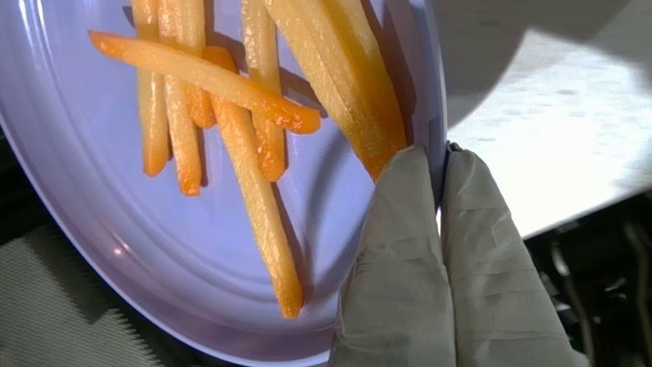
Please determine whether point column 245, row 29 is closer to the camera than point column 70, row 209. True or false?

True

Estimate the camera's range to point column 281, row 302. Give it in mm. No need to be exact. Just the number.

170

Quick one: depth of point column 609, row 239, in mm? No need to be exact. Just the number.

874

Point column 100, row 200 is how far from the camera, in mm? No need to be exact. Just the number.

211

I'm checking: point column 143, row 81 further than 78 mm from the camera? True or false?

True

In this picture, how far from the camera is point column 176, row 226, in mm? No need to be exact. Just the number.

204

What's the distance between point column 245, row 29 and point column 100, row 200, in mm? No need to be exact. Just the number.

97

